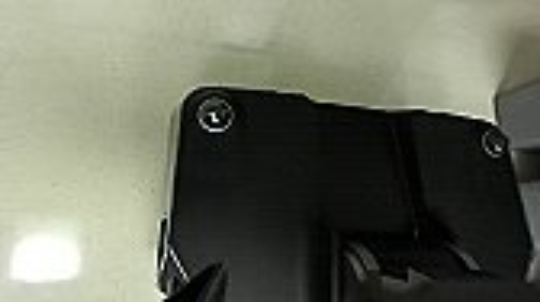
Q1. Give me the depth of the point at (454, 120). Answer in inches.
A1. approx. 22.3 in

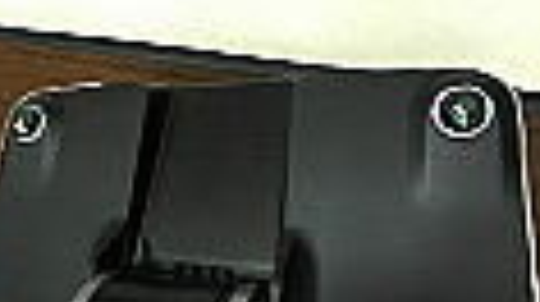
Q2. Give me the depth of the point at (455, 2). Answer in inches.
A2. approx. 27.8 in

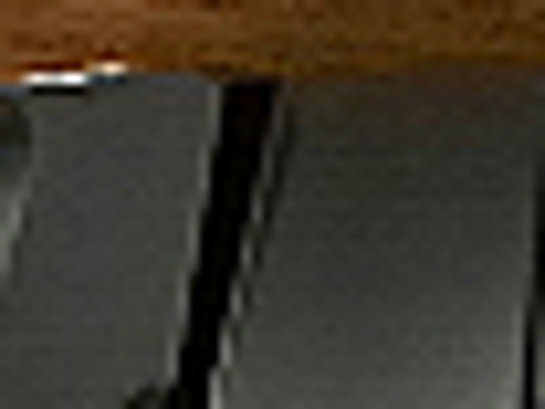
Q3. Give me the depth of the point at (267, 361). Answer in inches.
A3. approx. 20.6 in

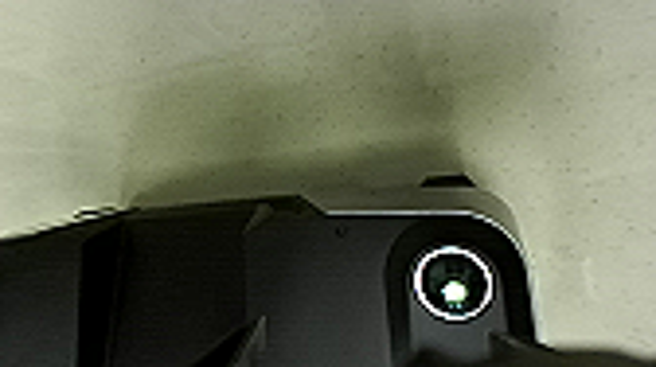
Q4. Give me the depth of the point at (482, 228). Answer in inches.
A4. approx. 10.3 in

